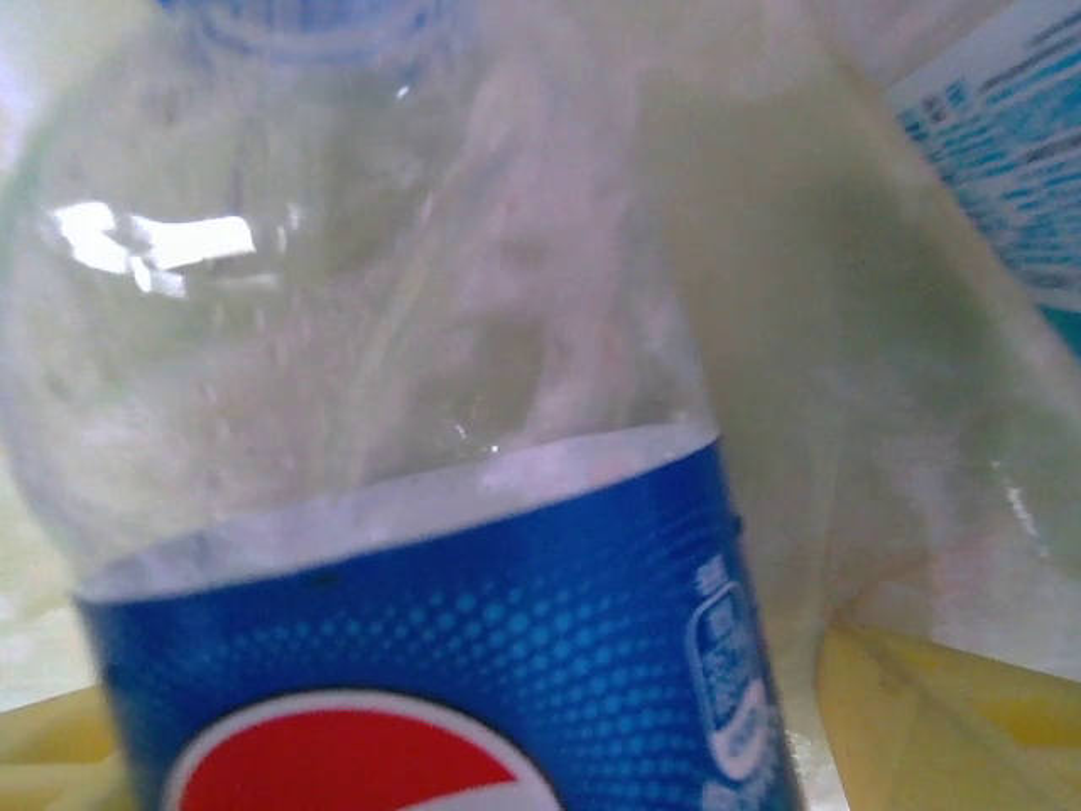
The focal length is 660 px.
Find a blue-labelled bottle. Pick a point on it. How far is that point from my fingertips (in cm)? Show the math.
Where the fingertips would meet: pixel (557, 664), depth ≈ 9.3 cm
Blue-labelled bottle: pixel (362, 435), depth ≈ 9.2 cm
Forward = object depth − fingertip depth = 9.2 − 9.3 = -0.1 cm
Right of the fingertips ≈ -2.7 cm
Down from the fingertips ≈ -3.2 cm
Total distance = √(forward² + right² + down²) = √((-0.1)² + (-2.7)² + (-3.2)²) = 4.2 cm
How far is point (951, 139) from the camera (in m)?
0.06
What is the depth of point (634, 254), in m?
0.09
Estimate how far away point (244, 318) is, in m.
0.09
